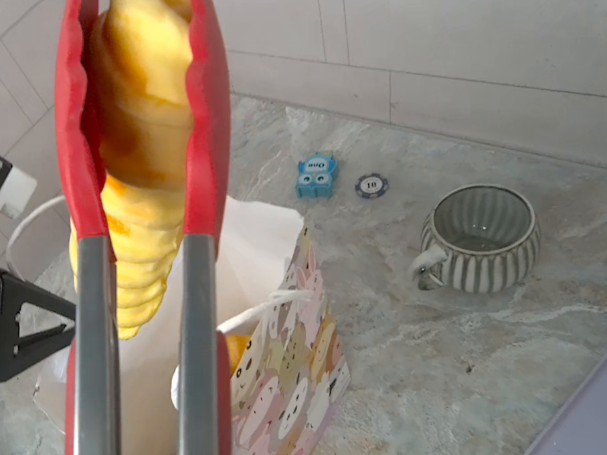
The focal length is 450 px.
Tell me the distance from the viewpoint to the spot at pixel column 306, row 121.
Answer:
Around 78.6 centimeters
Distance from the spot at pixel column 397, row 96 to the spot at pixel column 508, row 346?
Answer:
Around 35.3 centimeters
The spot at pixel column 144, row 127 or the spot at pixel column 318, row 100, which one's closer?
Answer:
The spot at pixel column 144, row 127
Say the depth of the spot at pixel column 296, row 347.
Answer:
Around 35.0 centimeters
